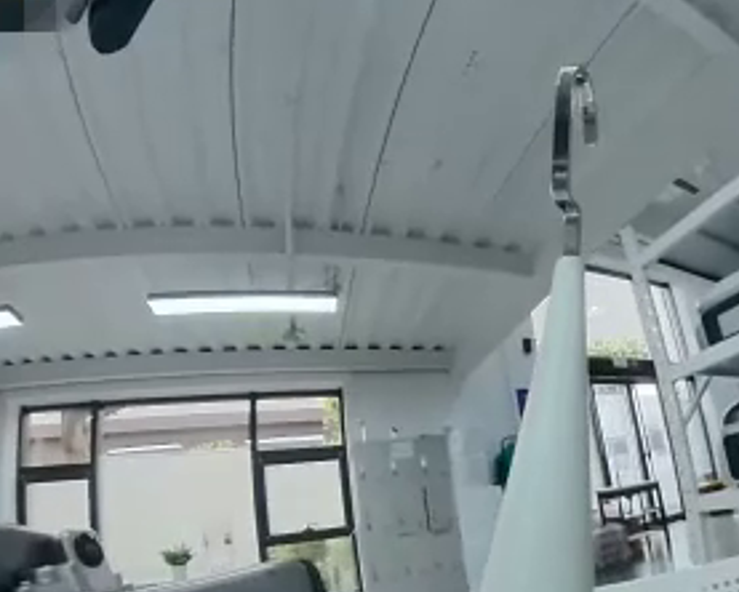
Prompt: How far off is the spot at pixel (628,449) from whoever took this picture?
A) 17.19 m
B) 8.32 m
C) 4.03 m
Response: C

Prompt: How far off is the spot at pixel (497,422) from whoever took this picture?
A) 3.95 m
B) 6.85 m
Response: A

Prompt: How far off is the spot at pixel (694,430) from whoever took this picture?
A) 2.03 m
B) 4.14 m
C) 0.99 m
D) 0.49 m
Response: B

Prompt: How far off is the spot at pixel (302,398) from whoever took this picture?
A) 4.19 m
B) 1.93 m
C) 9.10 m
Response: A

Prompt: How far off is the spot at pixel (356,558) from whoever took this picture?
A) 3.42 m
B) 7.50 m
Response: A

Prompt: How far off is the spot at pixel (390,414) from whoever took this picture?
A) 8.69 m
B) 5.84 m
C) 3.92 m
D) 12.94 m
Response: C

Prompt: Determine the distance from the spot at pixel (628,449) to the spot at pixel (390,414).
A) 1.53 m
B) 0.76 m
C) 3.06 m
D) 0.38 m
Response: C

